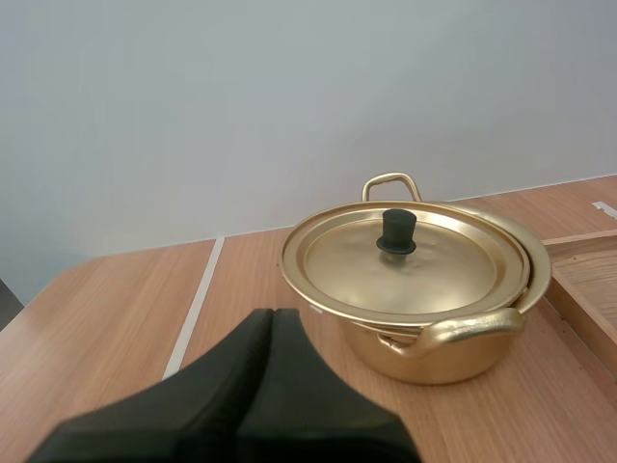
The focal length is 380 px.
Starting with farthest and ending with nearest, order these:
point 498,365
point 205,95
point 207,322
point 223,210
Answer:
point 223,210 > point 205,95 > point 207,322 > point 498,365

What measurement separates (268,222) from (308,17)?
9.60 inches

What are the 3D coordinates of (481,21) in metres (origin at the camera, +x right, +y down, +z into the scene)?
(0.168, -0.211, 0.376)

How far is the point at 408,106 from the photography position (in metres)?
0.42

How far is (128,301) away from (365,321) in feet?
0.99

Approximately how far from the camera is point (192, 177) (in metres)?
0.46

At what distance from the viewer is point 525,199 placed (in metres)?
0.46

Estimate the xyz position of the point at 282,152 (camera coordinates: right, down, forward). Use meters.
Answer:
(-0.038, -0.092, 0.446)

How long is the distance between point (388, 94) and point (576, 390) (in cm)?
32.0

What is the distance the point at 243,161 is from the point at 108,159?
0.524ft

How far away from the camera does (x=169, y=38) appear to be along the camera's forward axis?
37.5cm

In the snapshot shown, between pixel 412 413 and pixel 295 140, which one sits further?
pixel 295 140

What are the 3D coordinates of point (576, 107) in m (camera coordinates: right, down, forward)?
(0.300, -0.141, 0.425)

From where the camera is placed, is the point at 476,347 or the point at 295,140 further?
the point at 295,140

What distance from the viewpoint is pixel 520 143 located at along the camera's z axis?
447 mm

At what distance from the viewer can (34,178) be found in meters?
0.45

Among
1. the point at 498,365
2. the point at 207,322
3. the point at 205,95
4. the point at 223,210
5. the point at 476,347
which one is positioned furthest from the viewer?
the point at 223,210

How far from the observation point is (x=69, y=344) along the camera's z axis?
355 mm

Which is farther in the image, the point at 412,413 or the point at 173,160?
the point at 173,160

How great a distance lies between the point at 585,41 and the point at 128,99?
1.605 feet

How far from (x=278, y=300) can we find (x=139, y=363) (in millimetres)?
132

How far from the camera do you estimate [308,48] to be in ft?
1.26

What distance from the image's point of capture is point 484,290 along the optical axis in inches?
9.00
